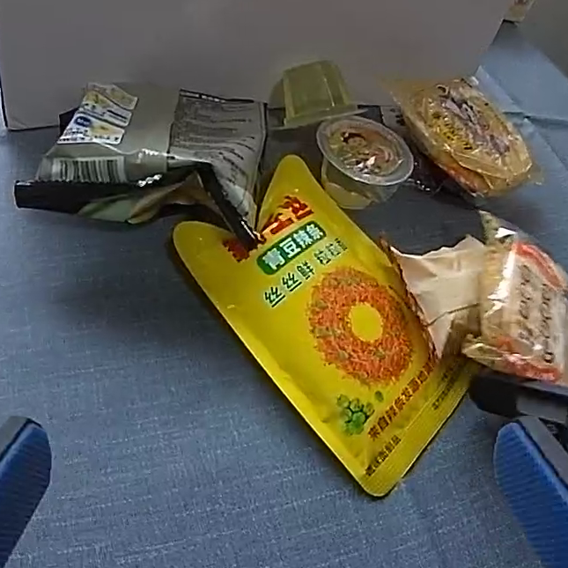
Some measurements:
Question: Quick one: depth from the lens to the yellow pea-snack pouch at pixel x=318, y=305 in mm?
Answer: about 199 mm

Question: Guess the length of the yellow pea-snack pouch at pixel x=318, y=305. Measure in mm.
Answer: about 105 mm

